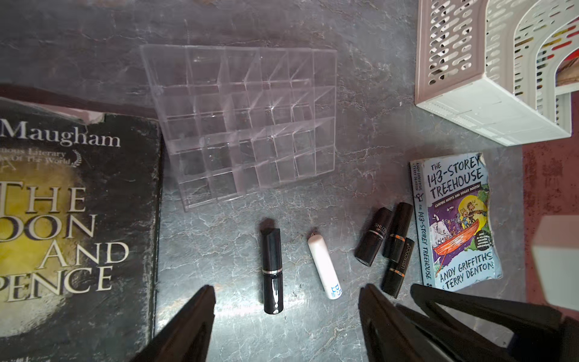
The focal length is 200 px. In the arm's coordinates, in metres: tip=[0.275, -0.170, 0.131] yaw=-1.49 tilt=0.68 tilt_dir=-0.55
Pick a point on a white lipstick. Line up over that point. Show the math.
White lipstick: pixel (323, 265)
Where the gripper would land: (234, 241)
Gap right in the picture ≈ 0.097 m
Gap up in the picture ≈ -0.032 m
Picture right, in the arm's axes = (cos(yaw), sin(yaw)) = (cos(-1.49), sin(-1.49)) = (0.081, -0.997)
Picture up, in the arm's axes = (-sin(yaw), cos(yaw)) = (0.997, 0.081)
Move = gap right × picture right + gap up × picture up = 0.097 × (0.081, -0.997) + (-0.032) × (0.997, 0.081) = (-0.024, -0.099) m
Target = tip + move = (0.275, -0.170) + (-0.024, -0.099) = (0.251, -0.269) m
Distance to move = √((-0.024)² + (-0.099)²) = 0.102 m
Lined up before the move (within 0.02 m)? 0.102 ≥ 0.02, so no
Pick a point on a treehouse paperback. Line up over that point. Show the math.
Treehouse paperback: pixel (454, 219)
Where the gripper would land: (234, 241)
Gap right in the picture ≈ 0.336 m
Gap up in the picture ≈ 0.005 m
Picture right, in the arm's axes = (cos(yaw), sin(yaw)) = (cos(-1.49), sin(-1.49)) = (0.081, -0.997)
Picture up, in the arm's axes = (-sin(yaw), cos(yaw)) = (0.997, 0.081)
Move = gap right × picture right + gap up × picture up = 0.336 × (0.081, -0.997) + 0.005 × (0.997, 0.081) = (0.032, -0.335) m
Target = tip + move = (0.275, -0.170) + (0.032, -0.335) = (0.307, -0.505) m
Distance to move = √(0.032² + (-0.335)²) = 0.337 m
Lined up before the move (within 0.02 m)? 0.337 ≥ 0.02, so no
